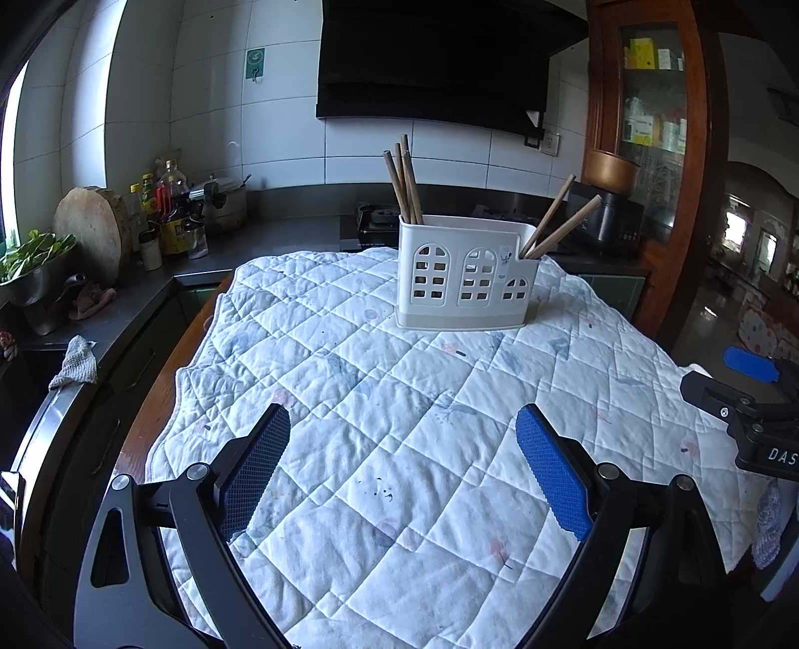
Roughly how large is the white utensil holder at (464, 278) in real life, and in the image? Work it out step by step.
True span: about 15.6 cm
Edge pixels: (465, 330), (470, 218)
Span in the image = sqrt((470 - 465)^2 + (330 - 218)^2) = 112 px
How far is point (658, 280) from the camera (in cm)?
87.5
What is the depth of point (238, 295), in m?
0.447
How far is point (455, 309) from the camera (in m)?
0.404
